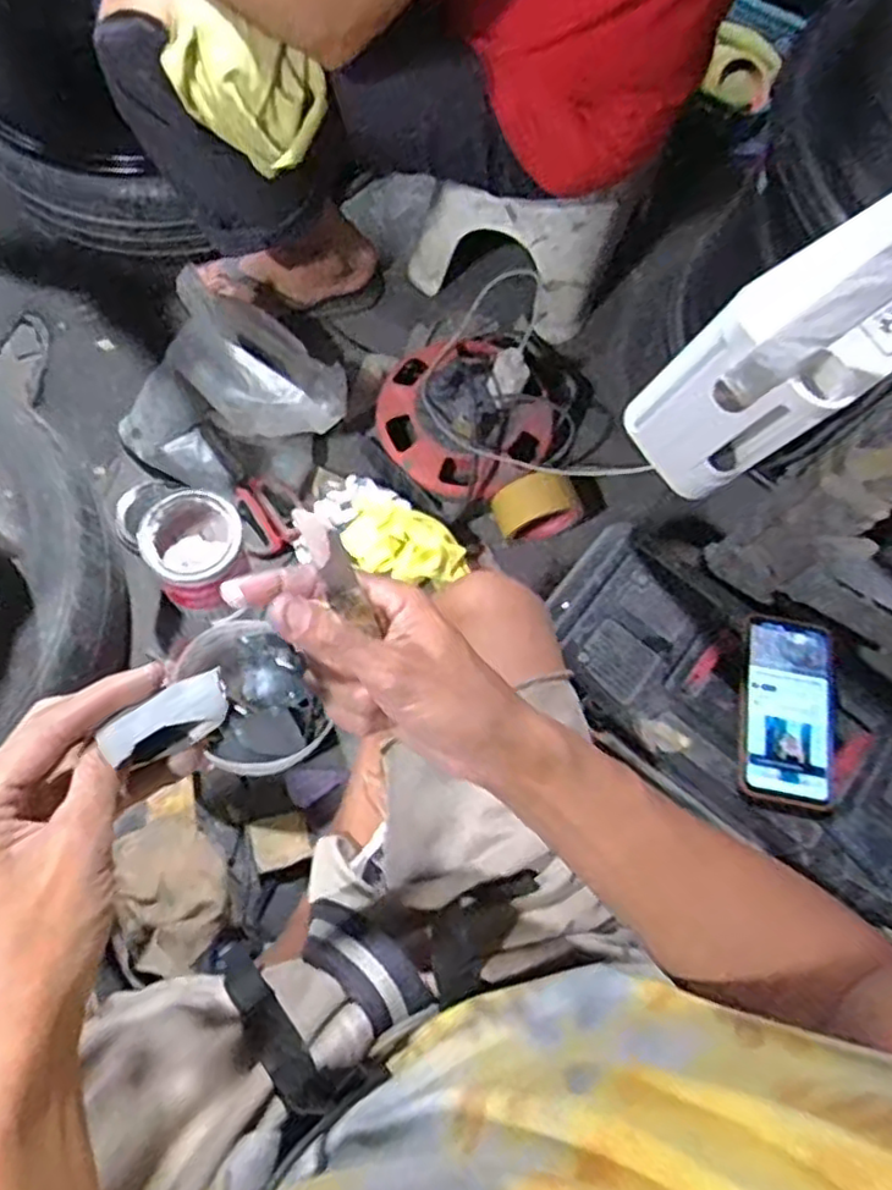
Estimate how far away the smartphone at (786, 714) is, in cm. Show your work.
Opposite edges: (789, 620), (783, 805)
Physical size parallel to the image plane ≈ 15.8 cm
Size in the image = sqrt((789 - 783)^2 + (805 - 620)^2) = 185 px
Focal length ≈ 780 px
Distance = focal length * physical size / size in the image = 780 * 15.8 / 185 = 66.6 cm
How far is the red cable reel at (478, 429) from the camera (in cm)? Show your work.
Opposite edges: (375, 402), (583, 402)
Physical size parallel to the image plane ≈ 23.3 cm
Size in the image = 583 - 375 = 208 px
Distance = focal length * physical size / size in the image = 780 * 23.3 / 208 = 87.4 cm
